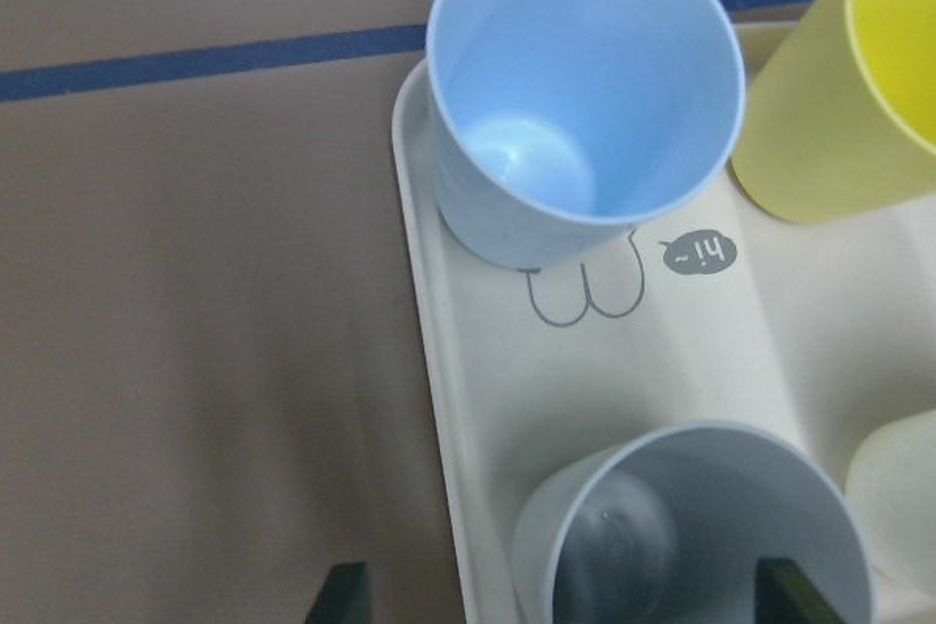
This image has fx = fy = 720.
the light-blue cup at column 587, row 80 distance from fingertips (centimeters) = 15
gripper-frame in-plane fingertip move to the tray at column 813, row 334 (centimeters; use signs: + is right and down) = +10, -4
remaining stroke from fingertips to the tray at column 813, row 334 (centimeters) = 11
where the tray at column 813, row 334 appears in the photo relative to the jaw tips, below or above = above
